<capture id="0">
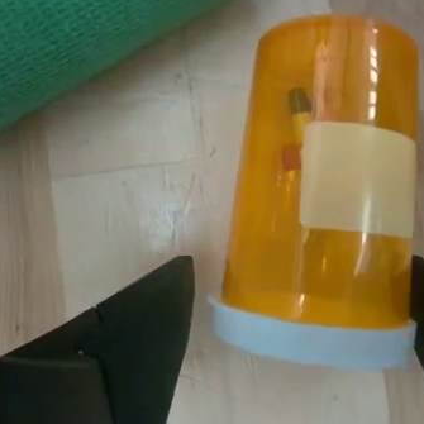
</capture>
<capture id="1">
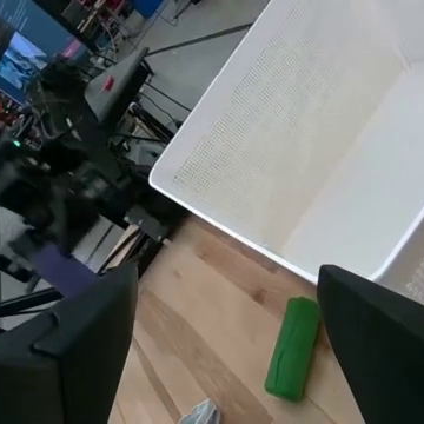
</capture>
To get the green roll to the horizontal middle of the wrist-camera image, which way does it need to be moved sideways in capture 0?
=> right
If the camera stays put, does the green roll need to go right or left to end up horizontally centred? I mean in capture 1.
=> left
